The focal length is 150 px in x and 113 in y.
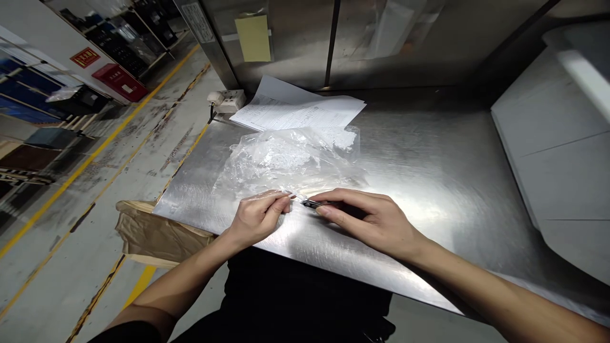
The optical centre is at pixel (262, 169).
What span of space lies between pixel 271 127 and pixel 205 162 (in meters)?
0.22

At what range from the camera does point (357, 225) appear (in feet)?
0.58

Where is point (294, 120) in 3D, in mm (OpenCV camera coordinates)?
(86, -173, 393)

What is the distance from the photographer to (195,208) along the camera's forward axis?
0.34m

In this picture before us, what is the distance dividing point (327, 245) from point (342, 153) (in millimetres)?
231

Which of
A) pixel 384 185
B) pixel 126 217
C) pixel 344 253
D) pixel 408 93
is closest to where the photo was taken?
pixel 344 253

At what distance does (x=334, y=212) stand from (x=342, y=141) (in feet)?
0.71

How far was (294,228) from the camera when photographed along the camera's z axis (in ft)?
0.89

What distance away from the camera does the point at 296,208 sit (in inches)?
11.31

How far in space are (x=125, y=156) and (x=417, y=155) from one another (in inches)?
102.24

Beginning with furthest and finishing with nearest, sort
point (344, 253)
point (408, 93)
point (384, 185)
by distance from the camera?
1. point (408, 93)
2. point (384, 185)
3. point (344, 253)

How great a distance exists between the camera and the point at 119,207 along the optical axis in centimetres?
57.7

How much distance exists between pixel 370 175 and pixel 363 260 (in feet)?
0.61

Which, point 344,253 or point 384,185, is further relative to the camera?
point 384,185

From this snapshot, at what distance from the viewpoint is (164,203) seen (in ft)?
1.21

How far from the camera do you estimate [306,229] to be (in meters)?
0.27

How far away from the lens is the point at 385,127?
32.1cm

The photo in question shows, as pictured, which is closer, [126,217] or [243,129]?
[243,129]

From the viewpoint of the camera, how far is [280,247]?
0.854 ft

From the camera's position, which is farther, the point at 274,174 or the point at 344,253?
the point at 274,174

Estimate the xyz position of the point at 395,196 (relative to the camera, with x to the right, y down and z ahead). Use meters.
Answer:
(0.233, 0.063, 0.259)

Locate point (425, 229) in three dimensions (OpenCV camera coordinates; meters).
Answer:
(0.251, 0.122, 0.228)

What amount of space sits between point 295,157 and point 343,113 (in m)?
0.20
